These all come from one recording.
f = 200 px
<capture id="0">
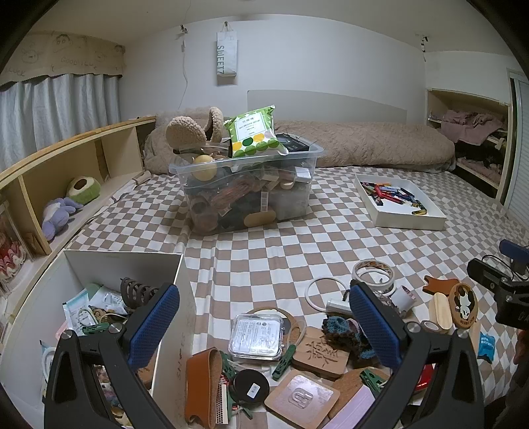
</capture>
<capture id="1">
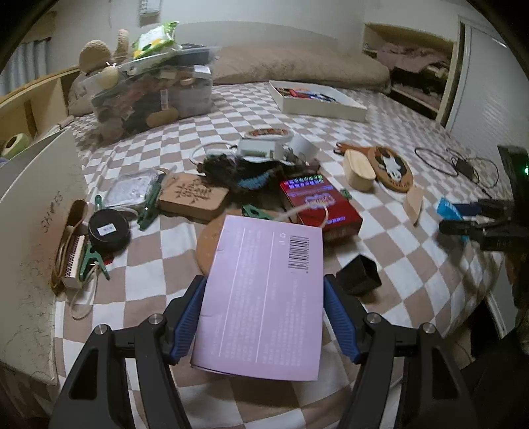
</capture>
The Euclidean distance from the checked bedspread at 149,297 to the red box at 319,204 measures 17cm.
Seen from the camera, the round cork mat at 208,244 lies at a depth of 18cm.
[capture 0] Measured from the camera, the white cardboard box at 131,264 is 26cm away.
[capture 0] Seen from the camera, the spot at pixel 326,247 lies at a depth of 45cm.
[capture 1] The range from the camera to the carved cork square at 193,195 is 21cm.
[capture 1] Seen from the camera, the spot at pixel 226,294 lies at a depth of 10cm.
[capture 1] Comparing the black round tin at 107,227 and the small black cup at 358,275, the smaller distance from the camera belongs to the small black cup.
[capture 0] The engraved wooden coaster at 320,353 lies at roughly 23cm from the camera.
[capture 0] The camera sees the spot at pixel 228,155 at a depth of 43cm.
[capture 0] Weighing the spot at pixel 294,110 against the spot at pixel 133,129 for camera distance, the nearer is the spot at pixel 133,129.
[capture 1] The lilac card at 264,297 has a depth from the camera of 10cm.
